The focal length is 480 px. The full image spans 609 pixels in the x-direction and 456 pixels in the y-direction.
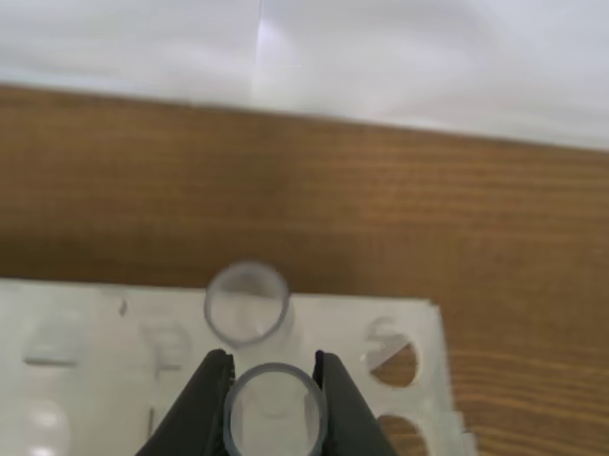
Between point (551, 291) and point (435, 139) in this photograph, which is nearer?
point (551, 291)

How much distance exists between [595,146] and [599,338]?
0.131 meters

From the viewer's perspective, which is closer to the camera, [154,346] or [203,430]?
[203,430]

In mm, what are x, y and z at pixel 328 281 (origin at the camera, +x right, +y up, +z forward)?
(12, -27, 239)

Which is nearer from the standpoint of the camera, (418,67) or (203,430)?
(203,430)

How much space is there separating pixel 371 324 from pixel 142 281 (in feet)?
0.429

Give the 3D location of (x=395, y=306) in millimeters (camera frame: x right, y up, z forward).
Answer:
(26, -23, 138)

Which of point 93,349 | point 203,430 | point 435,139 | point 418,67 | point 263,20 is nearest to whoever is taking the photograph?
point 203,430

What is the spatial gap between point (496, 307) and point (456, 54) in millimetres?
133

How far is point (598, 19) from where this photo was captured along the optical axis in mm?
237

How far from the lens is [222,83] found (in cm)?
27.1

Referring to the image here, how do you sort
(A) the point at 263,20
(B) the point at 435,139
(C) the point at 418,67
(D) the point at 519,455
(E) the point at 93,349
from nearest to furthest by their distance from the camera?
(E) the point at 93,349
(D) the point at 519,455
(A) the point at 263,20
(C) the point at 418,67
(B) the point at 435,139

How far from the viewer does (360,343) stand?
13.2 centimetres

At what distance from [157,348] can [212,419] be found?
6.5 centimetres

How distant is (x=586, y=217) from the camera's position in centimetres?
28.5

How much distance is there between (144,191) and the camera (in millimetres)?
247

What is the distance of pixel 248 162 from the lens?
0.267m

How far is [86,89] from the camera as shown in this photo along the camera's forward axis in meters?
0.274

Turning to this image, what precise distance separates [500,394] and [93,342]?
0.607ft

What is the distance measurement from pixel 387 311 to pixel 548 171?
0.694ft

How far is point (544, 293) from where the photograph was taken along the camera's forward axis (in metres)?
0.255

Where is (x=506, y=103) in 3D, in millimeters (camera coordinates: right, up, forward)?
(117, 72, 284)

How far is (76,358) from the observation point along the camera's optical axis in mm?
123
